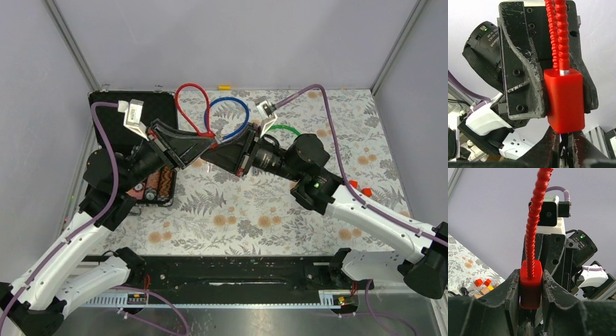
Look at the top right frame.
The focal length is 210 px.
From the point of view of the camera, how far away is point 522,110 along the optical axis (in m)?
0.169

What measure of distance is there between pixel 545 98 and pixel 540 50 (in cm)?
8.9

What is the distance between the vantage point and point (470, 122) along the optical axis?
486 mm

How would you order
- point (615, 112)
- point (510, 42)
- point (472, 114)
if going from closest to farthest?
1. point (510, 42)
2. point (472, 114)
3. point (615, 112)

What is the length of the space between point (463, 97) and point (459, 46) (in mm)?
174

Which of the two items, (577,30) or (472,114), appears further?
(472,114)

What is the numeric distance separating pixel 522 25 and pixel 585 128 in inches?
27.63

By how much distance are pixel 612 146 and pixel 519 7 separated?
60.7 cm

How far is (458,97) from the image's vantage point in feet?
2.515

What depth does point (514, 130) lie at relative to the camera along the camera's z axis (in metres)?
0.543

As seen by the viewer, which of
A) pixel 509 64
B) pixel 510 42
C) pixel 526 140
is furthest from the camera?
pixel 526 140

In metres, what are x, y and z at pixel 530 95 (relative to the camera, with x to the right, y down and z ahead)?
(-0.001, 0.009, 0.154)

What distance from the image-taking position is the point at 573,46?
0.155 m

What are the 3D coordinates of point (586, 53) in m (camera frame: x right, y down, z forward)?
(0.177, -0.099, 0.670)

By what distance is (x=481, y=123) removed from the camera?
46.0 centimetres

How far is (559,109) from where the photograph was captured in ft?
0.345

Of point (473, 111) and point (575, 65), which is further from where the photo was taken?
point (473, 111)

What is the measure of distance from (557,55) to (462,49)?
651mm

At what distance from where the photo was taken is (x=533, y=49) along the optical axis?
15.1cm

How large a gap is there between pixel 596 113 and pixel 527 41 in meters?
0.668

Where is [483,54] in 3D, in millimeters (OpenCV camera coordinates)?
(-58, -36, 270)

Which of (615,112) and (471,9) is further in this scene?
(615,112)

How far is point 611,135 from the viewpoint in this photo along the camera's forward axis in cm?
70.8
